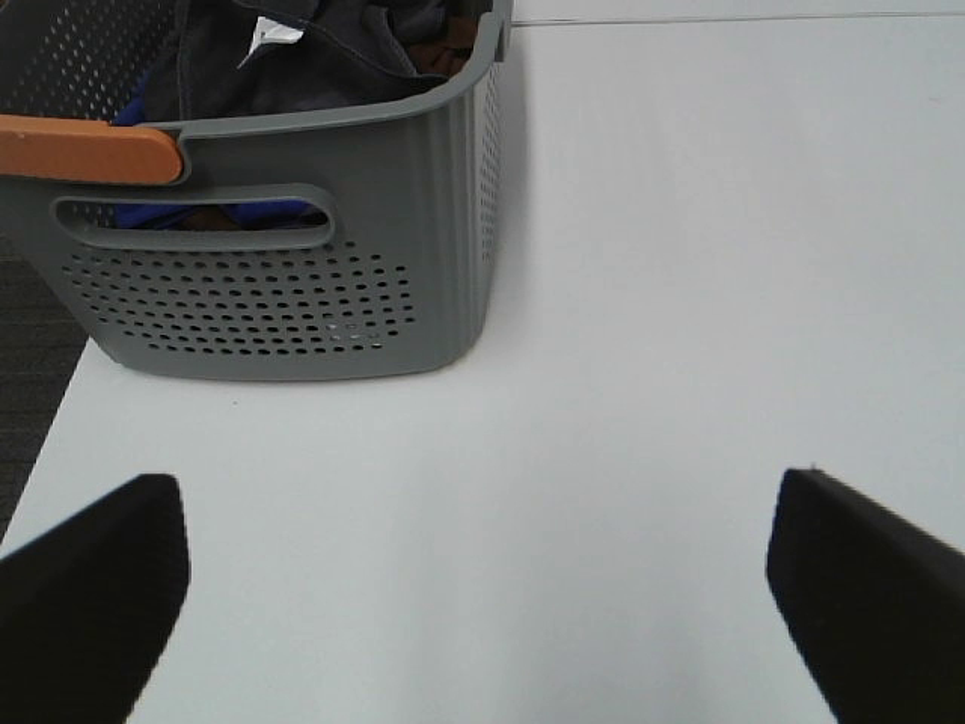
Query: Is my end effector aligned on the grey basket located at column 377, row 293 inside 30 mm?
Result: no
